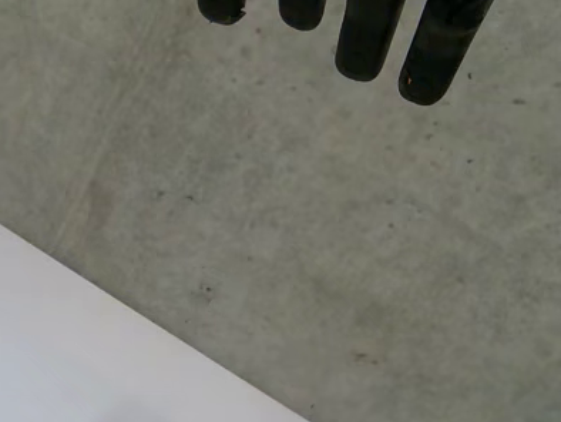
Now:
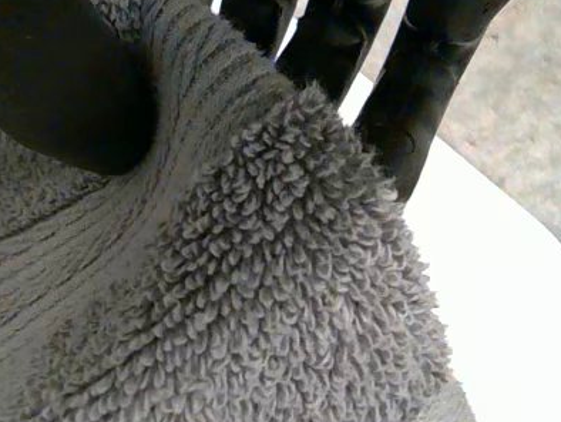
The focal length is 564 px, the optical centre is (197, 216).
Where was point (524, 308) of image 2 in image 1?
out of view
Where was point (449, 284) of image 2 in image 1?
out of view
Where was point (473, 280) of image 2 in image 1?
out of view
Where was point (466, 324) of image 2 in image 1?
out of view
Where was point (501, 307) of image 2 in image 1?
out of view
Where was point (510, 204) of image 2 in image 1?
out of view
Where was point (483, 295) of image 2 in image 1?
out of view
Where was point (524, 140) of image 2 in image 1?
out of view
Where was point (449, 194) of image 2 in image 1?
out of view
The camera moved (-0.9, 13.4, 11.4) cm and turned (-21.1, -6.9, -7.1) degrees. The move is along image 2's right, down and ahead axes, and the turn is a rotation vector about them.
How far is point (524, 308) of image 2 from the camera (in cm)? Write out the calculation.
In image 1: out of view, so can't triangulate
Depth by eye ≈ 42.4 cm
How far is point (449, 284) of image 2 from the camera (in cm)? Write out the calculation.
In image 1: out of view, so can't triangulate
Depth by eye ≈ 37.9 cm
